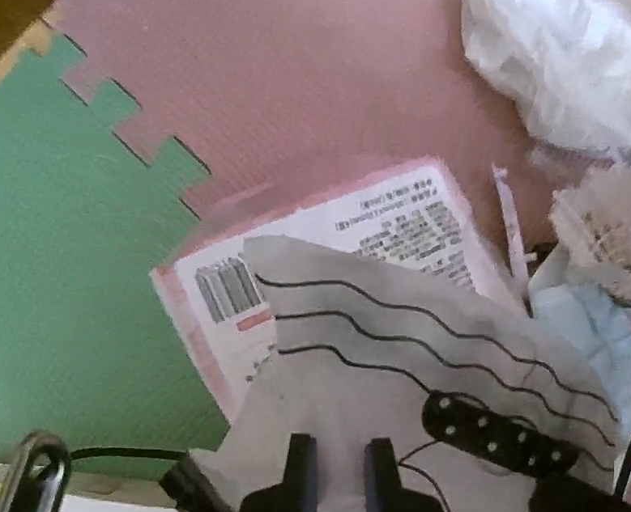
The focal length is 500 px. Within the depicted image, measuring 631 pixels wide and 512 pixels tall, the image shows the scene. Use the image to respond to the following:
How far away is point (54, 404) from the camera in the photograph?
0.734ft

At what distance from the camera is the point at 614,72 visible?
202 mm

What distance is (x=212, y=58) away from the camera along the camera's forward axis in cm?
24.9

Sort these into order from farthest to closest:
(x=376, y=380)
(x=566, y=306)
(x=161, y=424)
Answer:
(x=161, y=424) > (x=566, y=306) > (x=376, y=380)

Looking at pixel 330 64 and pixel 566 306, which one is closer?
pixel 566 306

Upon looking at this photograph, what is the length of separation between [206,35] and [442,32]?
12.9 centimetres

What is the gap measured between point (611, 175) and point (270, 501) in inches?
7.98

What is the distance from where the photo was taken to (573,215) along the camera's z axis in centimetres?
20.6

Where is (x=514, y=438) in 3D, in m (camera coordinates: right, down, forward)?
(0.050, 0.045, 0.112)

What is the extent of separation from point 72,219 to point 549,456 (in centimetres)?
23.7

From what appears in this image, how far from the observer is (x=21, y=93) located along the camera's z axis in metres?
0.247

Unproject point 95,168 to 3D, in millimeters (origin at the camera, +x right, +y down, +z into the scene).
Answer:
(-115, -48, 240)

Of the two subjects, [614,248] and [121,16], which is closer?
[614,248]

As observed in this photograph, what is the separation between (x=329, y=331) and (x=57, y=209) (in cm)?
19.0

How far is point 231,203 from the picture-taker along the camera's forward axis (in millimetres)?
235

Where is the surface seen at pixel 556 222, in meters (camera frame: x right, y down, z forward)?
(0.108, -0.018, 0.205)

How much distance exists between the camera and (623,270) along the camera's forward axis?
0.192 m

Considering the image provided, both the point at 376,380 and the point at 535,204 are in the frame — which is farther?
the point at 535,204

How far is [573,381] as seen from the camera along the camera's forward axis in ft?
0.379

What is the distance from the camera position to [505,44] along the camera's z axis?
0.212m

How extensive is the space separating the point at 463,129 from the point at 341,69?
7.0cm

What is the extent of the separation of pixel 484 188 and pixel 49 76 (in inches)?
9.87

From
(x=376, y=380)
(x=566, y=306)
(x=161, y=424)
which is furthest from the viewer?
(x=161, y=424)
